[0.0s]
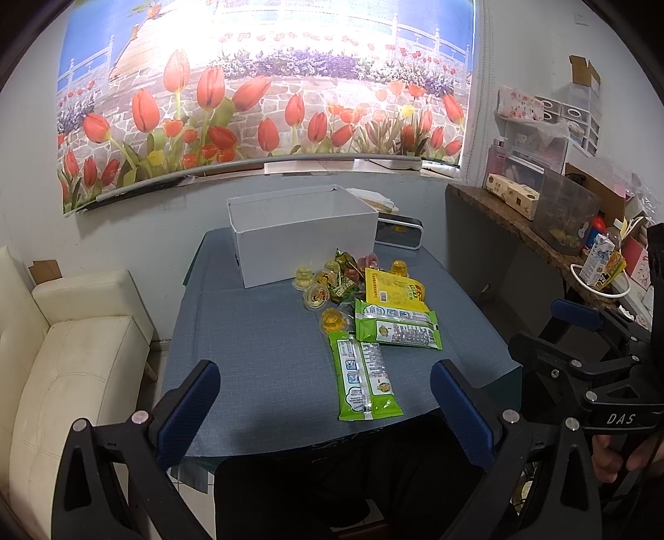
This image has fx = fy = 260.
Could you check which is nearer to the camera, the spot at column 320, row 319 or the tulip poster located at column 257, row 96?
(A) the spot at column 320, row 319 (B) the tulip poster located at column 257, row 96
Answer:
(A) the spot at column 320, row 319
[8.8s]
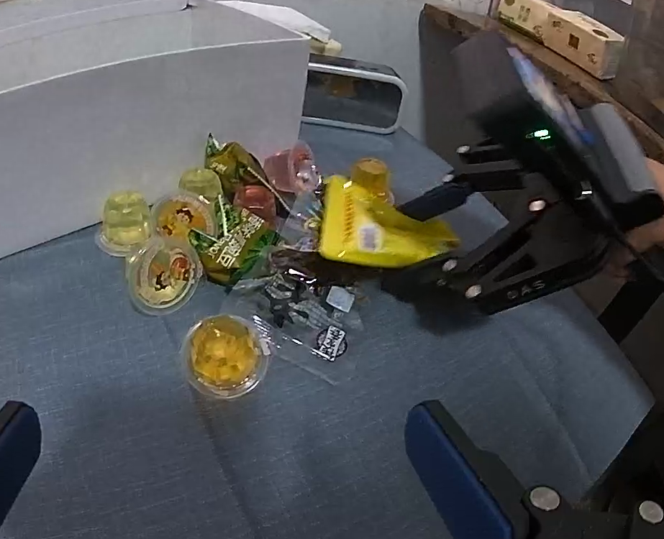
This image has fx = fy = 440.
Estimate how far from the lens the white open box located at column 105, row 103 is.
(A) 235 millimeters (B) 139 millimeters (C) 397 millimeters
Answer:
(A) 235 millimeters
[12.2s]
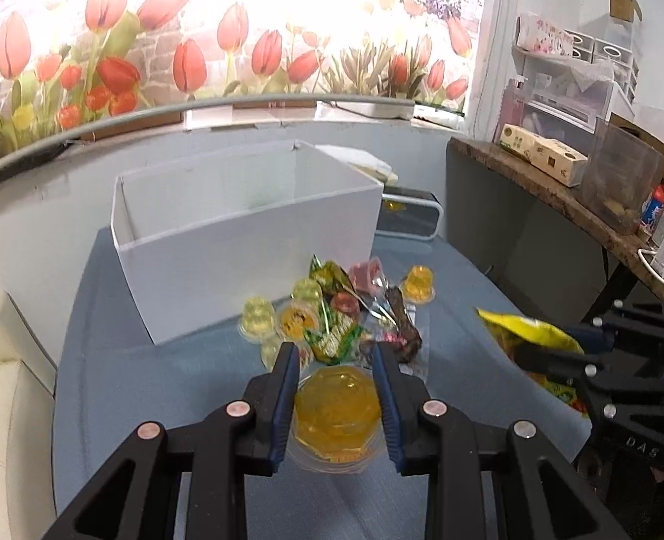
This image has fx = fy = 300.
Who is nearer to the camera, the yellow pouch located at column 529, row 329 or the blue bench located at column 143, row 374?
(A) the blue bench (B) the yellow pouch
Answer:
(B) the yellow pouch
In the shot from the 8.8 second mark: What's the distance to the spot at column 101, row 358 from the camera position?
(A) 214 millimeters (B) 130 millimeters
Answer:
(A) 214 millimeters
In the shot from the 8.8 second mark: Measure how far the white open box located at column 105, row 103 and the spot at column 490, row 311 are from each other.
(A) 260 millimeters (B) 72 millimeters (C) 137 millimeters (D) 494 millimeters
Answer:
(A) 260 millimeters
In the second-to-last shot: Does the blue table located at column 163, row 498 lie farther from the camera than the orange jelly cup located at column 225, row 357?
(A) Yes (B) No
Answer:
(B) No
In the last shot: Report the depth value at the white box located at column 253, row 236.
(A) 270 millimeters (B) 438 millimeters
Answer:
(A) 270 millimeters
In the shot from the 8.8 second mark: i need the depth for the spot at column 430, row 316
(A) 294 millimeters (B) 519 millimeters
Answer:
(A) 294 millimeters
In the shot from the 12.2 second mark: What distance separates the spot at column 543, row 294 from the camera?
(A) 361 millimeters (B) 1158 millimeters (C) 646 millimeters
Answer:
(B) 1158 millimeters
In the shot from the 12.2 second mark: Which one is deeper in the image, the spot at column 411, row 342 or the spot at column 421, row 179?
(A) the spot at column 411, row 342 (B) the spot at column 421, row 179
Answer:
(B) the spot at column 421, row 179
